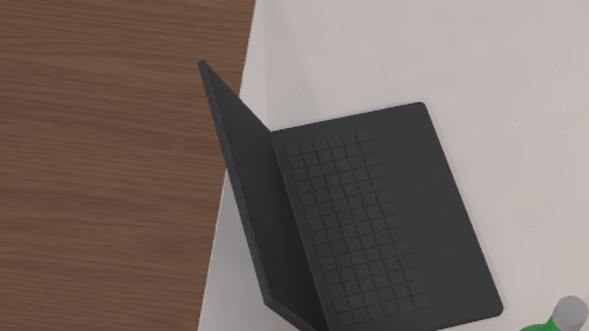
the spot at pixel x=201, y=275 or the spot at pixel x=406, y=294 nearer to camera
The spot at pixel x=406, y=294
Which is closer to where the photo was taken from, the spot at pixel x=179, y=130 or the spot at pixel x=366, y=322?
The spot at pixel x=366, y=322
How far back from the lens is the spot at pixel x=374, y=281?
1.39m
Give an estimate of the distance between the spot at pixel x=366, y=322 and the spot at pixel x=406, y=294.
0.06m
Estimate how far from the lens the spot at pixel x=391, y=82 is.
1.56m
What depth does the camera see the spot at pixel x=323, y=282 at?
1.38m
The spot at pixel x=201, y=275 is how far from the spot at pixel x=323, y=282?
1.00m
